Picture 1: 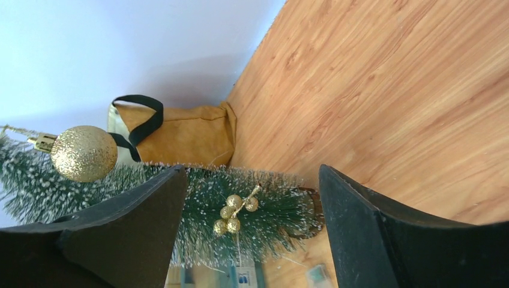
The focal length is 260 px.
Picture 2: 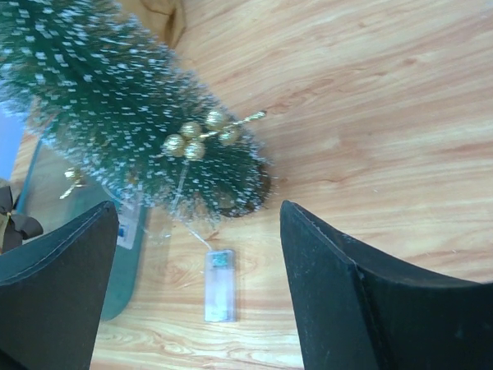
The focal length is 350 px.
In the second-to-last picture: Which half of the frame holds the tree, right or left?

left

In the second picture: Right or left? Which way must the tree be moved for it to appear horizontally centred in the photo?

right

